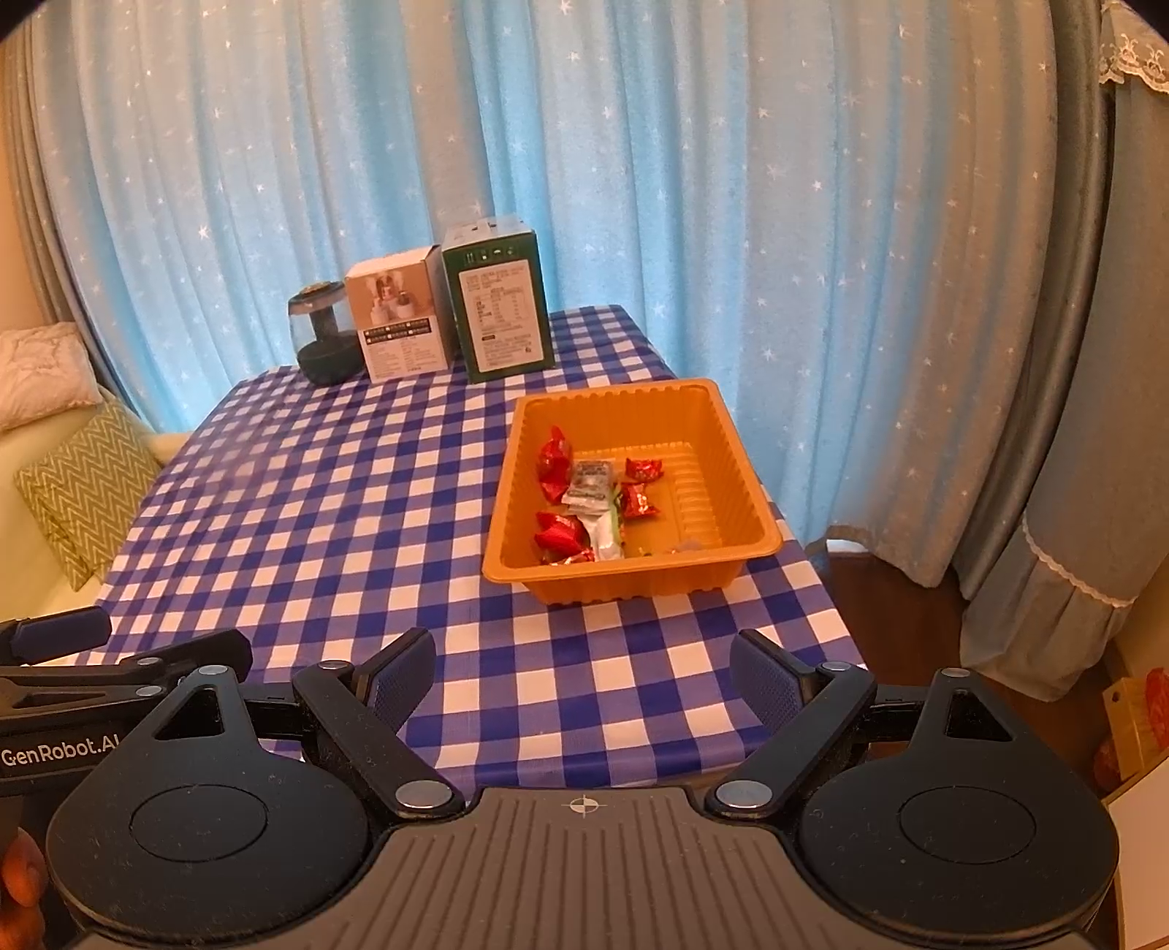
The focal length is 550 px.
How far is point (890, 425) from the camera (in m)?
1.145
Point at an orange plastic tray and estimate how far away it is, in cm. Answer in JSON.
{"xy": [712, 499], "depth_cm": 51.0}
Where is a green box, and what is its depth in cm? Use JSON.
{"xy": [489, 259], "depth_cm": 66.5}
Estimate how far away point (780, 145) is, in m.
0.757
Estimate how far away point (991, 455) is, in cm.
98.6
